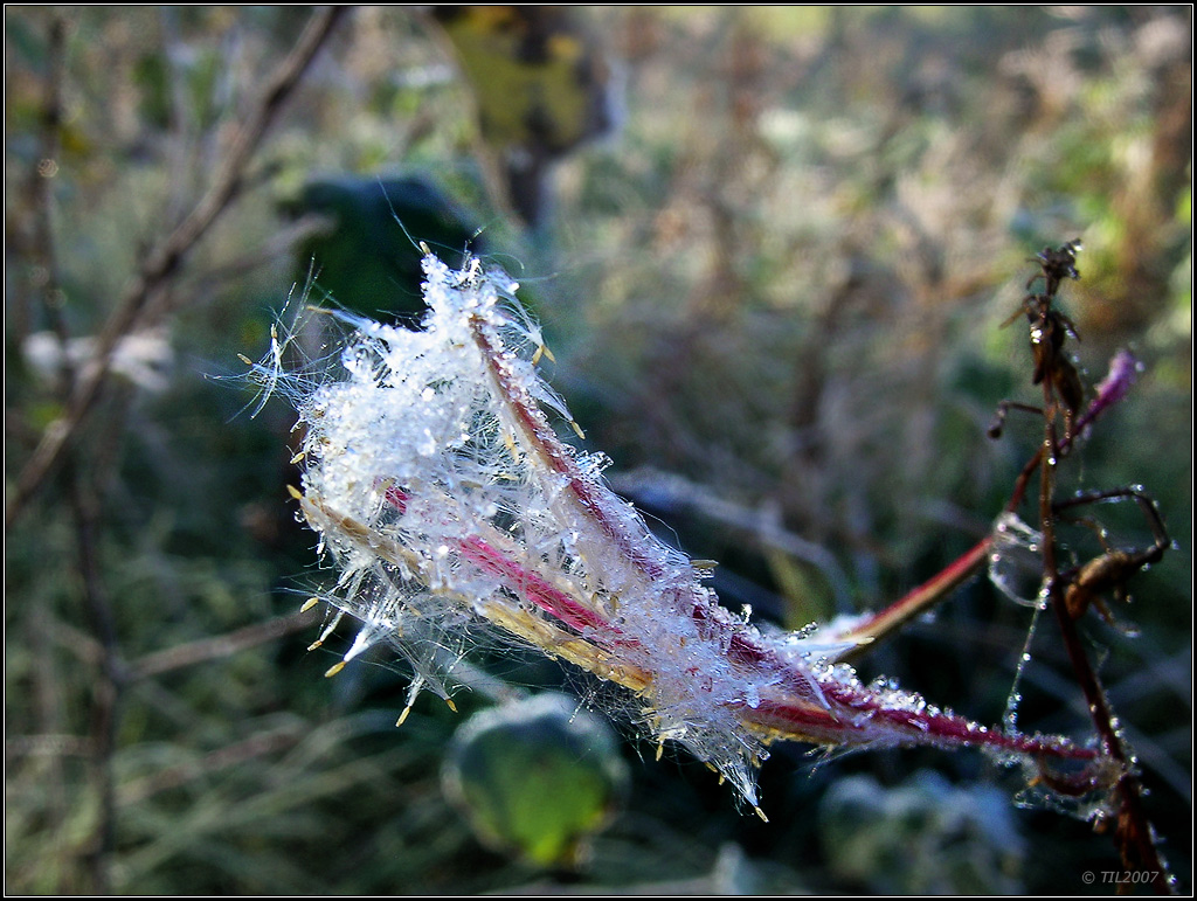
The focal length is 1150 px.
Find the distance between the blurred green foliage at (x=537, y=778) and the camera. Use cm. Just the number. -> 15.0
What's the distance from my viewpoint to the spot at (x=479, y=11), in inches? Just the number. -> 6.8
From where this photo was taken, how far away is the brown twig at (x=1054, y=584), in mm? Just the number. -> 74
